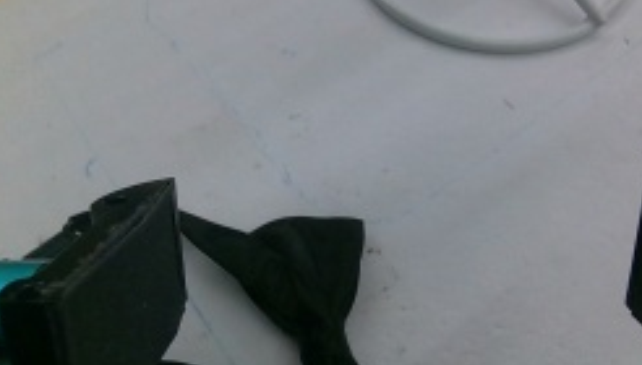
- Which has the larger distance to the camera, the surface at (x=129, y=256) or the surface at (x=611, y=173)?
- The surface at (x=611, y=173)
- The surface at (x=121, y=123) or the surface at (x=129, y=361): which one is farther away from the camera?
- The surface at (x=121, y=123)
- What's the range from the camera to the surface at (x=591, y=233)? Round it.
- ~0.20 meters
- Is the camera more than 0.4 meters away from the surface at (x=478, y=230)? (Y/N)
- N
